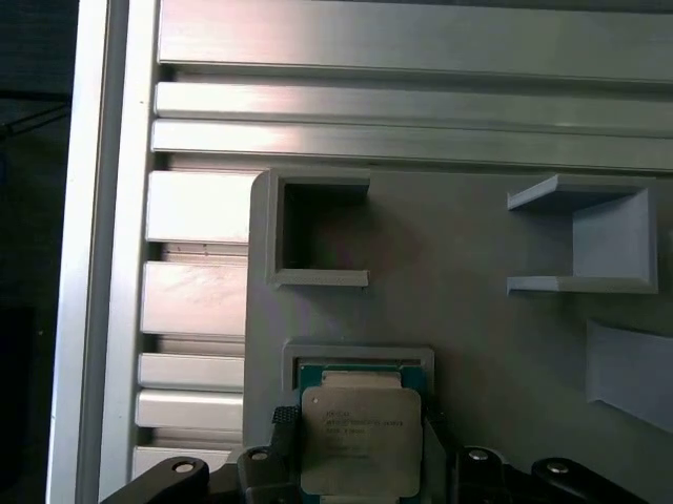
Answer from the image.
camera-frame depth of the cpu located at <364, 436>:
6 in
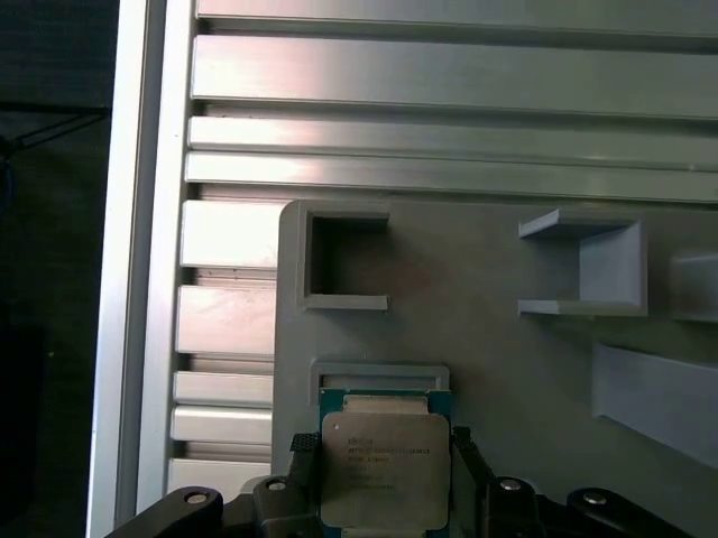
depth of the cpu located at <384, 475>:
6 in
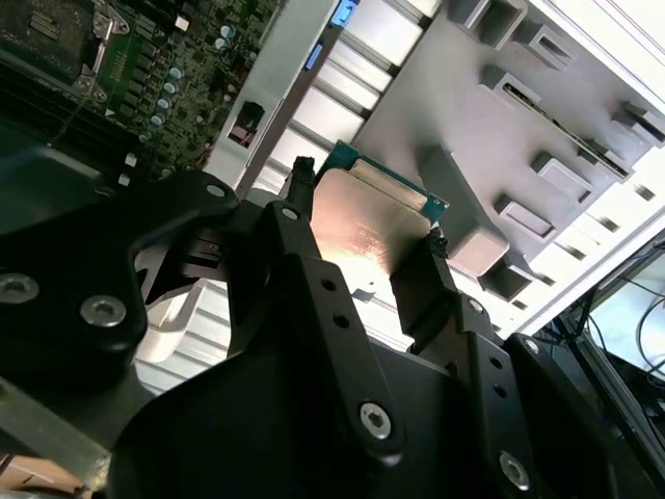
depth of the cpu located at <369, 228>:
6 in
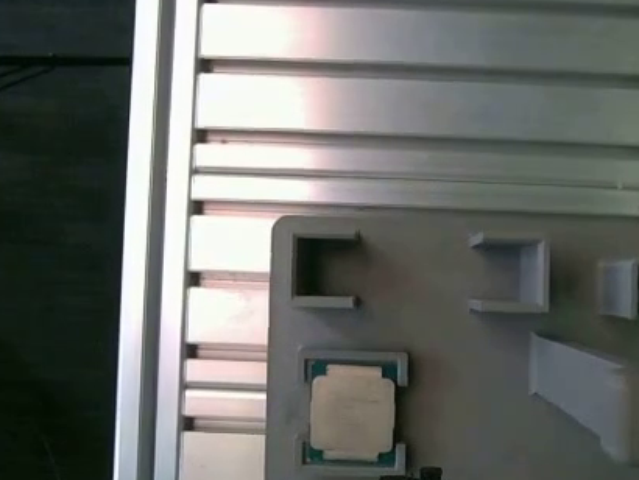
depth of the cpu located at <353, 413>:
12 in
